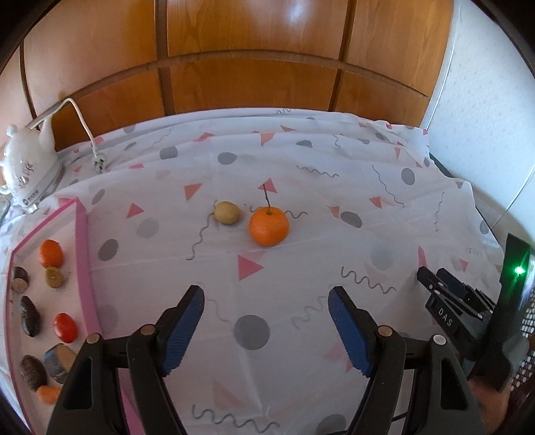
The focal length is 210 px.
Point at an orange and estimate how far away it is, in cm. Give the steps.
Pixel: (268, 226)
Endpoints: (250, 235), (286, 216)
Span in pixels = sqrt((286 - 250)**2 + (235 - 216)**2) = 41 px
Physical span ~ 4.0 cm
Distance = focal length * physical span / span in pixels = 210 * 4.0 / 41 = 20.5 cm
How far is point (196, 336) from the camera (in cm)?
15.1
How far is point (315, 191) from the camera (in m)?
0.277
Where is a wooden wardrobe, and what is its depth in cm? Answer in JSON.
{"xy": [251, 60], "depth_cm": 30.6}
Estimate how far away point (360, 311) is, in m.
0.085
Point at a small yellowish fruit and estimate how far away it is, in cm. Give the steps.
Pixel: (227, 212)
Endpoints: (214, 209), (240, 217)
Span in pixels = sqrt((240 - 214)**2 + (217 - 209)**2) = 27 px
Physical span ~ 3.1 cm
Distance = focal length * physical span / span in pixels = 210 * 3.1 / 27 = 24.1 cm
